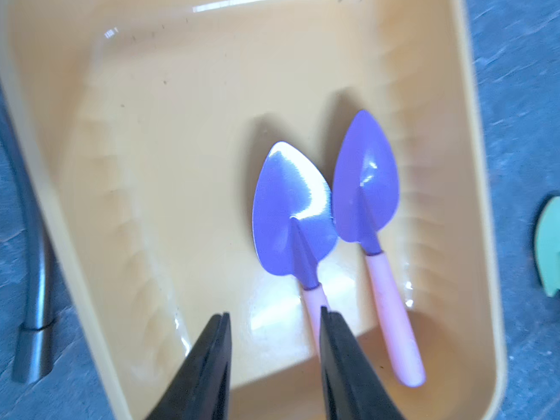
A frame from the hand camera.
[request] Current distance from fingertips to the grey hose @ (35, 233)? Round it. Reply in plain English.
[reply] The distance separating the grey hose @ (35, 233) from the fingertips is 0.18 meters.
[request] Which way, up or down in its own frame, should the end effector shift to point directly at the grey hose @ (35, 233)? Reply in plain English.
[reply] For pointing at the grey hose @ (35, 233), the required vertical shift in the gripper's frame is down.
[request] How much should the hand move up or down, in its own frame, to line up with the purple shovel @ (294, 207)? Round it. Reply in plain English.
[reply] The TCP, moving up or down in the gripper frame to center on the purple shovel @ (294, 207), needs to go 0.04 meters down.
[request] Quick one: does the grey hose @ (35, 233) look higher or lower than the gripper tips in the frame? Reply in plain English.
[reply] The grey hose @ (35, 233) is higher in the frame.
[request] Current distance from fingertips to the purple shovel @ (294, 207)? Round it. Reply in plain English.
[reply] The distance separating the purple shovel @ (294, 207) from the fingertips is 0.13 meters.
